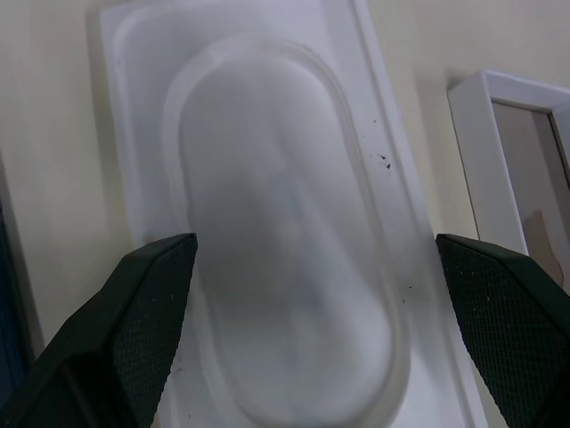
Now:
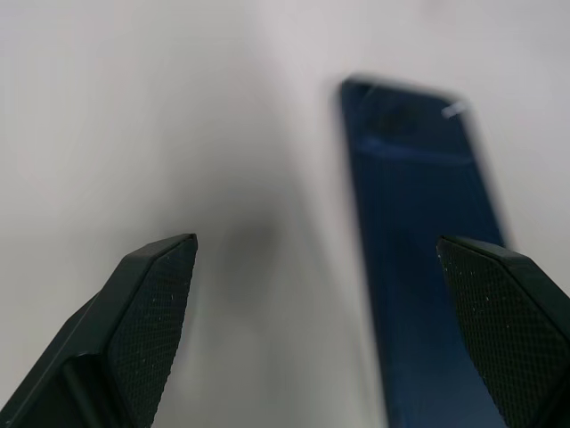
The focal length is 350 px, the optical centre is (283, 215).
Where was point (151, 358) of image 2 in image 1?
on the gripper
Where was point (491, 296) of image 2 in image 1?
on the gripper
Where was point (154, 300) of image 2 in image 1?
on the gripper
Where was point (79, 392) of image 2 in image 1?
on the gripper
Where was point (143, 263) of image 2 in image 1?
on the gripper
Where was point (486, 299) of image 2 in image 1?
on the gripper
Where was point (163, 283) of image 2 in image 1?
on the gripper
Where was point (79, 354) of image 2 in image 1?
on the gripper
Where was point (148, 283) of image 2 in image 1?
on the gripper
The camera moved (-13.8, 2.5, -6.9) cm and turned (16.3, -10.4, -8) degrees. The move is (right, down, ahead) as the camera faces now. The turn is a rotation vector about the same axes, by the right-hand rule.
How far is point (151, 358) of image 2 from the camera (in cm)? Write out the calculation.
Same point in image 1: it moves with the camera, so can't triangulate
Depth ≈ 6.9 cm
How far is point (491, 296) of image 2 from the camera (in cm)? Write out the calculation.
Same point in image 1: it moves with the camera, so can't triangulate
Depth ≈ 7.5 cm
